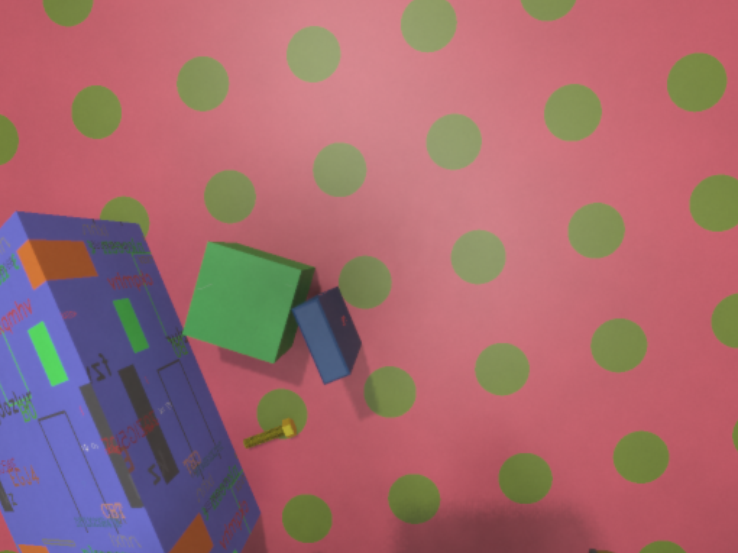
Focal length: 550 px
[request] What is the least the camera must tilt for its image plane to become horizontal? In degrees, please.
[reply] 4
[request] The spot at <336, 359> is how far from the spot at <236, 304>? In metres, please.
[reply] 0.053
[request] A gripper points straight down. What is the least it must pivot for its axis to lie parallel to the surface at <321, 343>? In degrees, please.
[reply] 90
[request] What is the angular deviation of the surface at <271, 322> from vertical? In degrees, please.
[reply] 90
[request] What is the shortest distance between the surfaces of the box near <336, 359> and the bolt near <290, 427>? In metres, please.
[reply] 0.039
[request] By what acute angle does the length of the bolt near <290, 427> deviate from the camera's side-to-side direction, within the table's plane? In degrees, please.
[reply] 21
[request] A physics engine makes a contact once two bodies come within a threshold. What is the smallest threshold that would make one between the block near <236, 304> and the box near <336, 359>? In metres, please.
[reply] 0.005
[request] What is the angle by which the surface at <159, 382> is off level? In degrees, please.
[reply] 90
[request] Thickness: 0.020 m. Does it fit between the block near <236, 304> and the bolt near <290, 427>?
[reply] Yes.
